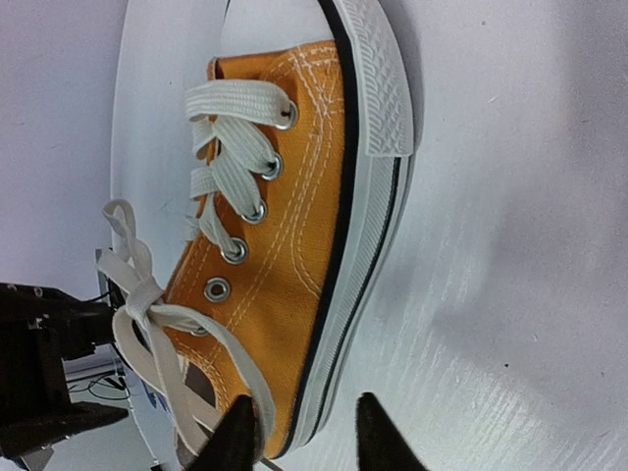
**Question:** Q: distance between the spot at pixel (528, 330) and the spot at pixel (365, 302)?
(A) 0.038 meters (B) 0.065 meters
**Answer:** (B) 0.065 meters

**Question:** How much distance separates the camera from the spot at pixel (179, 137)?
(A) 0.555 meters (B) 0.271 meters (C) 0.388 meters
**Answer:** (B) 0.271 meters

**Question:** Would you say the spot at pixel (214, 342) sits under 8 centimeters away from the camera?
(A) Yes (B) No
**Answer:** (B) No

